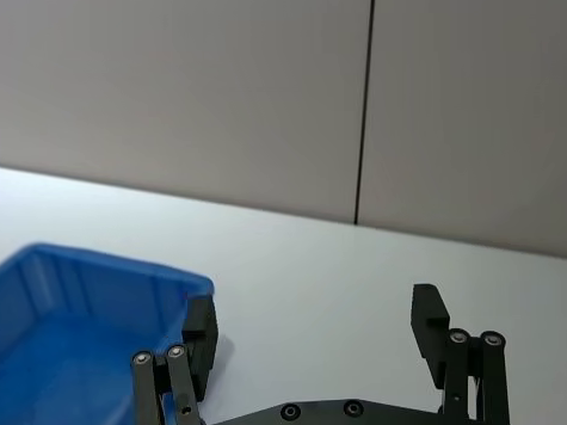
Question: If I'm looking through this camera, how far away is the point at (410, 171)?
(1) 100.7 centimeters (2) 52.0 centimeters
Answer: 2

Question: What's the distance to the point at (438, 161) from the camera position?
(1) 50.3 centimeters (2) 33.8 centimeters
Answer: 1

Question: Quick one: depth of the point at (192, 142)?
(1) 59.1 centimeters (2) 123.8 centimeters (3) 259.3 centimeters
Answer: 1

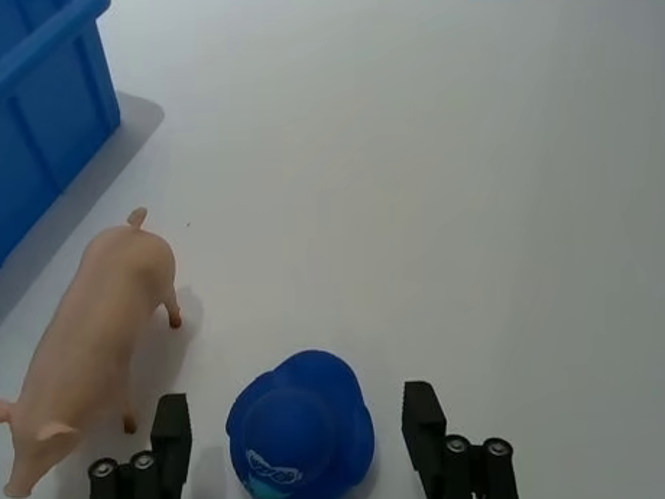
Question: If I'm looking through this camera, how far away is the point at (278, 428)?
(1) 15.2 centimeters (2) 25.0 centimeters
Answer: 1

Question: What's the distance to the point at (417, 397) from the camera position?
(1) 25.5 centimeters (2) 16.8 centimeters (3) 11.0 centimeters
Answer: 2

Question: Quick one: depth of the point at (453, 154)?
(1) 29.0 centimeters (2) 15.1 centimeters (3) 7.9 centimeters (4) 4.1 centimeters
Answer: 1

